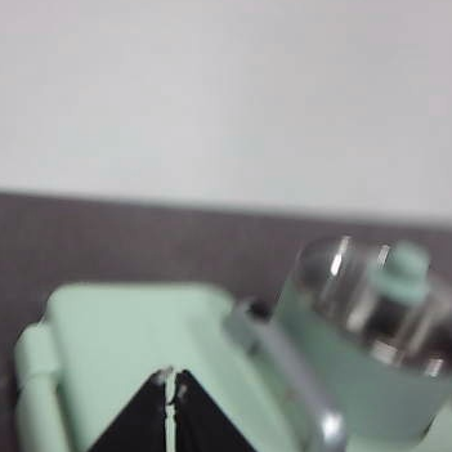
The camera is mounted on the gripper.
[INFO] distance, fingertips to the lid at pixel (380,294): 14.6 inches.
